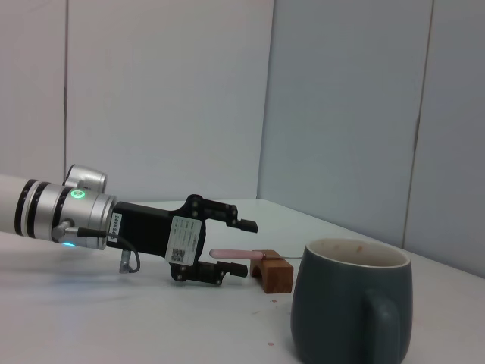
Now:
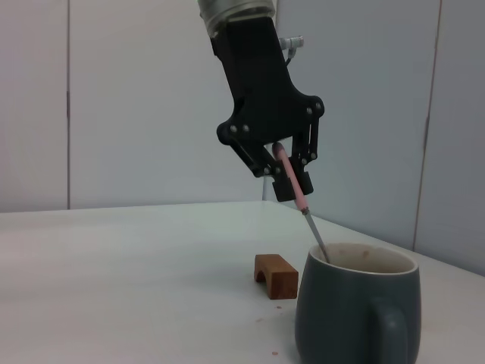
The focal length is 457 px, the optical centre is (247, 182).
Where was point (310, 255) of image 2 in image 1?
[307, 249]
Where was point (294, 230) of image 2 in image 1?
[288, 227]
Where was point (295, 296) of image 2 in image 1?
[290, 291]
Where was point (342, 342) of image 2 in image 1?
[337, 332]
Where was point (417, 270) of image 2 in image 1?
[409, 264]
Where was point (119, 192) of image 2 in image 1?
[115, 189]
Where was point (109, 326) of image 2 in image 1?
[109, 316]
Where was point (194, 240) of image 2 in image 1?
hidden
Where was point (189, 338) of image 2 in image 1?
[188, 329]
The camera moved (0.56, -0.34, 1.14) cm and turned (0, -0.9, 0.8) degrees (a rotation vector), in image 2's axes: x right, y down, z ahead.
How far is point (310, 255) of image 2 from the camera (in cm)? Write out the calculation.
Same point in image 1: (307, 249)
Lens distortion: small
Without the rotation = (307, 249) rotated by (0, 0.9, -0.8) degrees = (315, 248)
Shift in y = 248 − 255 = -7 px, too small to triangulate
Depth ≈ 32.8 cm
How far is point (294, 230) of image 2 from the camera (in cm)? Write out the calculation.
Same point in image 1: (288, 227)
Lens distortion: small
Without the rotation = (288, 227) rotated by (0, 0.9, -0.8) degrees = (296, 226)
Shift in y = 226 − 230 = -4 px, too small to triangulate
Depth ≈ 76.7 cm
